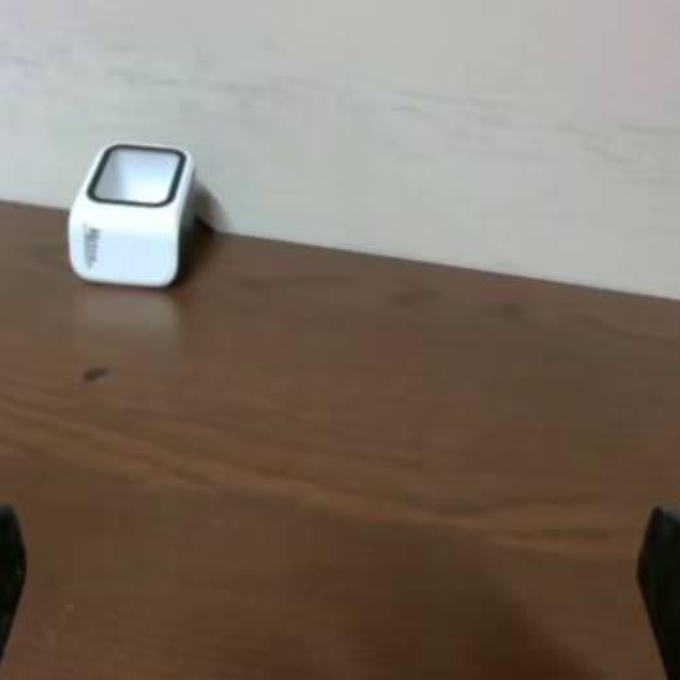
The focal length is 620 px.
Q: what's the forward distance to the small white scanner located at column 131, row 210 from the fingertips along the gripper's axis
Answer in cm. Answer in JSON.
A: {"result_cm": 40.8}
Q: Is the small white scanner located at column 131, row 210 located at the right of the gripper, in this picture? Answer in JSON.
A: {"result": false}
